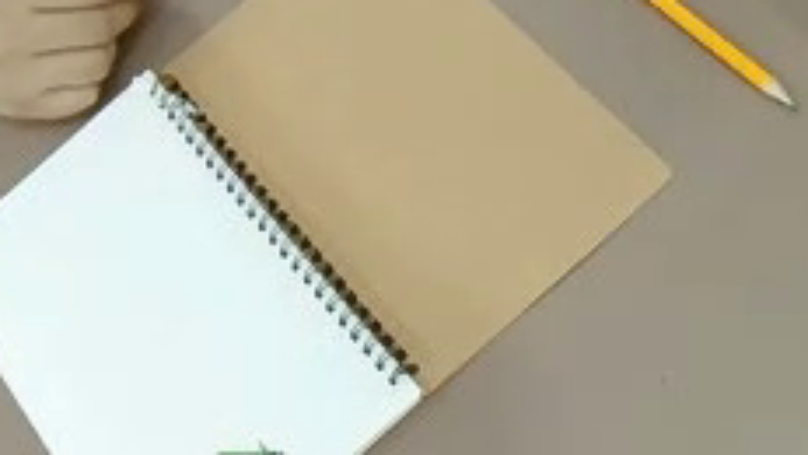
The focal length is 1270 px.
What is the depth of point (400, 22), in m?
0.58
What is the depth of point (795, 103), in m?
0.53
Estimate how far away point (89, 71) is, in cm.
58.0
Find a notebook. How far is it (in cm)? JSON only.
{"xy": [299, 225], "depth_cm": 54.5}
